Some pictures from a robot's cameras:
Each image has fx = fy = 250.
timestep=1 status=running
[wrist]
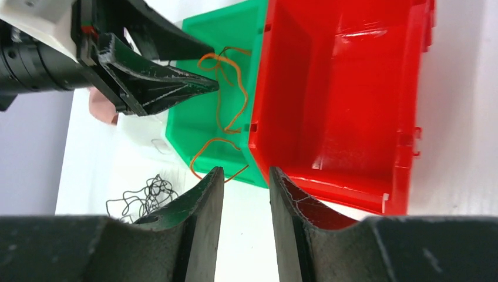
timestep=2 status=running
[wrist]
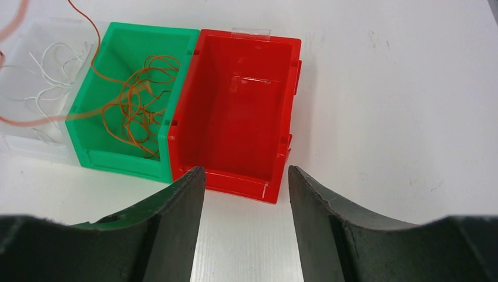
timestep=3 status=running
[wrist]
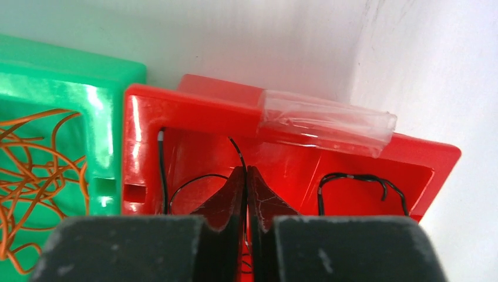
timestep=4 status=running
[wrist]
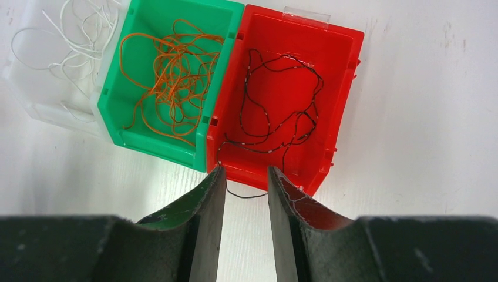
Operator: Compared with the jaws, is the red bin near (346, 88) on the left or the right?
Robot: Right.
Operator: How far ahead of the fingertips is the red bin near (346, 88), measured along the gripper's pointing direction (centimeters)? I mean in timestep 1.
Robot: 12 centimeters.
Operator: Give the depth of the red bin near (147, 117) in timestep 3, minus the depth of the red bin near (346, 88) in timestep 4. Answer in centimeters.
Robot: -17 centimeters.
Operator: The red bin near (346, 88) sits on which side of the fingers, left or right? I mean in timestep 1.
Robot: Right.
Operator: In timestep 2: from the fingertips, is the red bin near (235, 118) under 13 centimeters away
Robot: Nope.
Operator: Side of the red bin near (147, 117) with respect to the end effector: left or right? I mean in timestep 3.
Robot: Left.
